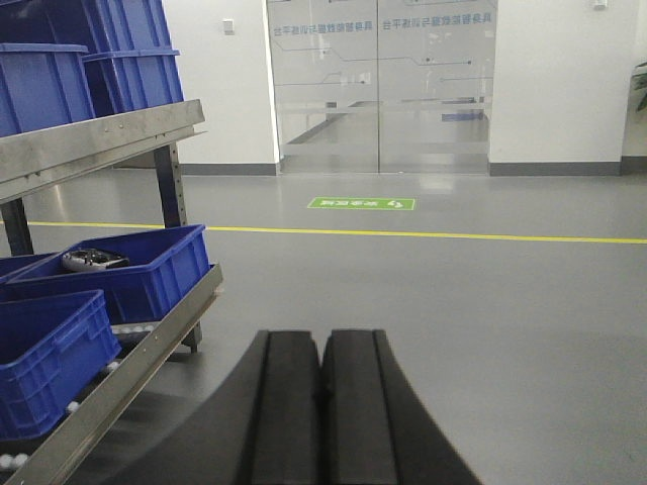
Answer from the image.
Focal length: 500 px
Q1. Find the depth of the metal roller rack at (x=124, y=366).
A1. The depth is 3.8 feet.

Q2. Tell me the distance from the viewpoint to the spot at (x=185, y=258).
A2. About 5.0 feet.

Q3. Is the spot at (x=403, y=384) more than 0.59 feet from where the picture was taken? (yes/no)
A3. No

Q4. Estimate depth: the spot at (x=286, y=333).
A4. Roughly 0.5 feet.

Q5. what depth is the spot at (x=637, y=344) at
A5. Approximately 5.6 feet.

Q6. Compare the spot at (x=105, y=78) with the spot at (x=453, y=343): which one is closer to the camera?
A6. The spot at (x=105, y=78), it seems.

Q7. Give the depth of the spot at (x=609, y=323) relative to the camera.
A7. Around 6.0 feet.

